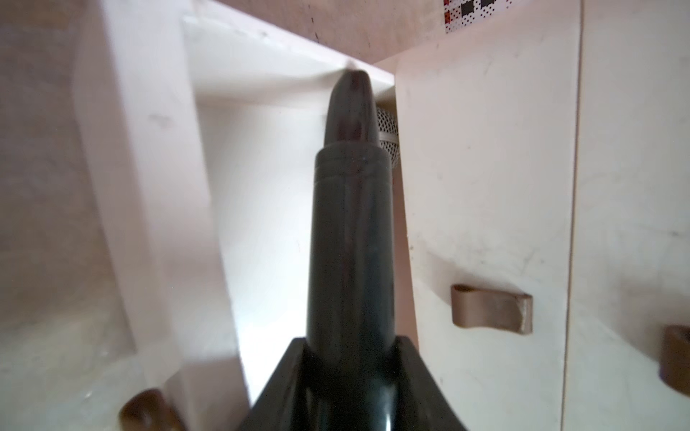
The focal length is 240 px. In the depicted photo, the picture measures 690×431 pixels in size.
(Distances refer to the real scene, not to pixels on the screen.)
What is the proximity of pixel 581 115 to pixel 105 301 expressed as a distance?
0.675 feet

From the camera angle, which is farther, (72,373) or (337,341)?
(72,373)

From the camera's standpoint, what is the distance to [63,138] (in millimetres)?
89

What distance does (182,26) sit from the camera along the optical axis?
61 mm

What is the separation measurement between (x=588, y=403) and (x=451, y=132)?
140mm

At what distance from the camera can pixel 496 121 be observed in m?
0.117

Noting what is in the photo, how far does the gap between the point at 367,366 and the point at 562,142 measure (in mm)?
115

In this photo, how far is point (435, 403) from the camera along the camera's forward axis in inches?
2.50

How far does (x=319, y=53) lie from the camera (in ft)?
0.311

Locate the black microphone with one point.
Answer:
(351, 242)

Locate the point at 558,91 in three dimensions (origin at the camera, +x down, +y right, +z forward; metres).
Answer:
(-0.048, 0.087, 0.101)

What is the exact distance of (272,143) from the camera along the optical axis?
5.70 inches

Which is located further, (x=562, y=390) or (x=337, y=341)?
(x=562, y=390)

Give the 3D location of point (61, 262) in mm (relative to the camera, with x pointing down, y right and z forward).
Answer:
(17, -106, 89)

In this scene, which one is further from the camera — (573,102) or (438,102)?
(438,102)

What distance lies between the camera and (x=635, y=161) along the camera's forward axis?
0.297 ft

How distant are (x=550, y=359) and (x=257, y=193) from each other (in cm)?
17.5

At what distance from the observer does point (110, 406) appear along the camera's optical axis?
0.101 m
